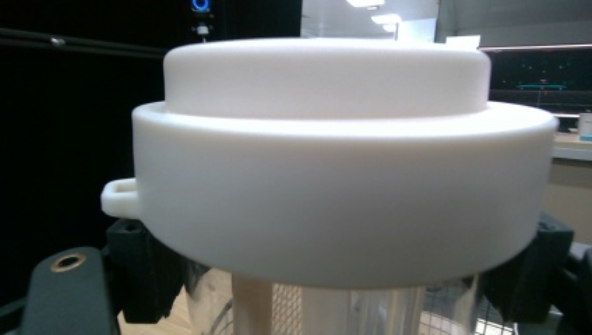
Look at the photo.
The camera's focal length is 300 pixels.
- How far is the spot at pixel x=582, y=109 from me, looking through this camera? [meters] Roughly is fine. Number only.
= 1.44
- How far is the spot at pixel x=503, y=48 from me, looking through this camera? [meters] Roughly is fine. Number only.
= 1.53
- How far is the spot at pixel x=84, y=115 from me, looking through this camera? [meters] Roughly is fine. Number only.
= 0.89
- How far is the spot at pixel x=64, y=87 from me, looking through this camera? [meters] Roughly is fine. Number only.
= 0.84
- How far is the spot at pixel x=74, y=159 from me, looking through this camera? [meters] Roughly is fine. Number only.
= 0.88
